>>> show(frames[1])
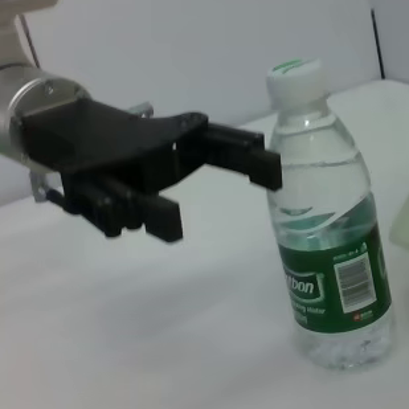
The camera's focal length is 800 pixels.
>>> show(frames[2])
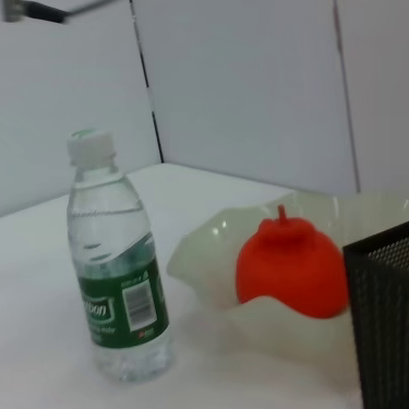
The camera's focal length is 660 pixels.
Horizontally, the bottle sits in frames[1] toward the right.
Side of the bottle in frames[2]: left.
